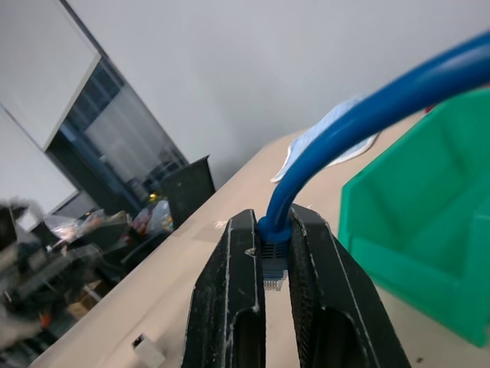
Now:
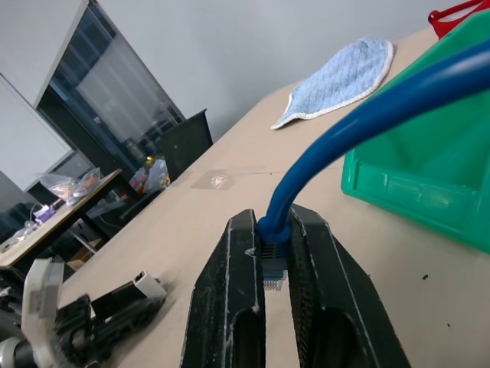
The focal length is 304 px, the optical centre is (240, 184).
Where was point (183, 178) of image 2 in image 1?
[185, 228]
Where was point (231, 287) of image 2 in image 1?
on the gripper
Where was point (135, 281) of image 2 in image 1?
[134, 347]
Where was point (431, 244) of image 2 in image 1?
[424, 321]
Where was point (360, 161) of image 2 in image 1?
[352, 234]
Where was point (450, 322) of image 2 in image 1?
out of view
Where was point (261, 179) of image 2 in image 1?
hidden
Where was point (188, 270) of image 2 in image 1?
hidden
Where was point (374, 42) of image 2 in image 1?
hidden
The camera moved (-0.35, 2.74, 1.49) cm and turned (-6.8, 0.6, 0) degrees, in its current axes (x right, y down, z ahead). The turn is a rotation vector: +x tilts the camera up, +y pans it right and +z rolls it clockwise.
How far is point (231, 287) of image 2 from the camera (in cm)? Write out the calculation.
Same point in image 1: it moves with the camera, so can't triangulate
Estimated depth ≈ 6.1 cm
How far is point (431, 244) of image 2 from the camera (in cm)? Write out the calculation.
Same point in image 1: (424, 321)
Lens distortion: small
Without the rotation = (424, 321) rotated by (6.8, -0.6, 0) degrees = (412, 279)
Parallax in y = 279 − 244 = 35 px
Pixels from centre = 279 − 184 = 95 px
Depth = (focal length × move down − pixels from centre × move ahead) / parallax = (304 × 2.74 − 95 × 1.49) / 35 = (832.96 − 141.55) / 35 = 691.41 / 35 = 19.8 cm
